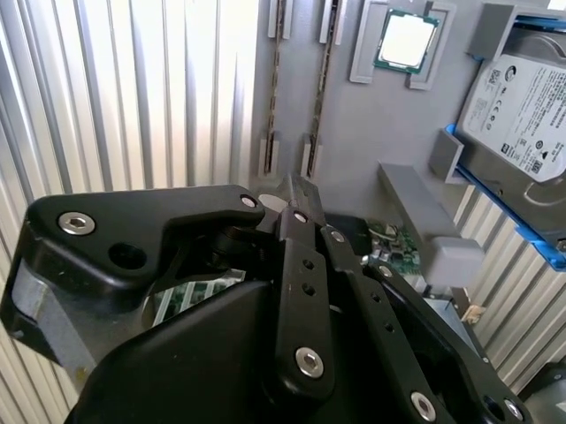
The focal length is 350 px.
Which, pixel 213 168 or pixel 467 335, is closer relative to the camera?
pixel 213 168

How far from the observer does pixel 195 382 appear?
0.058m

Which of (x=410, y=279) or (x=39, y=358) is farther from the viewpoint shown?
(x=39, y=358)

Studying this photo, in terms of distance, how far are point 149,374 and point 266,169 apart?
0.252 m

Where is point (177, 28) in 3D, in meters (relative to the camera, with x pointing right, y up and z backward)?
(-0.079, 0.138, -0.261)

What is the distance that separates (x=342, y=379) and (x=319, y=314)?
1.4 centimetres

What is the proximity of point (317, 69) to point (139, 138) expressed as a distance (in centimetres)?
16.5

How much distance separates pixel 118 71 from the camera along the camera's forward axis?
0.910 ft

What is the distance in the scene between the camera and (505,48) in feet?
0.777

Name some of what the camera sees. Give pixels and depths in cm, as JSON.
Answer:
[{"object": "ram", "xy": [276, 88], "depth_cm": 27.9}]

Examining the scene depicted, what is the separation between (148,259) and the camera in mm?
70

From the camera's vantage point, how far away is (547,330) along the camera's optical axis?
44.6cm

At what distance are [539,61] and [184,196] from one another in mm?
229

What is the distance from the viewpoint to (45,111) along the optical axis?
0.967 ft

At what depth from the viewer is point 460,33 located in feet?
0.844

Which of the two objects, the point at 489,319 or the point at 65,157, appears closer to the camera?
the point at 65,157

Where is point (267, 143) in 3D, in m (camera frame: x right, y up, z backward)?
(-0.012, 0.057, -0.295)

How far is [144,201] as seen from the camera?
0.284 ft
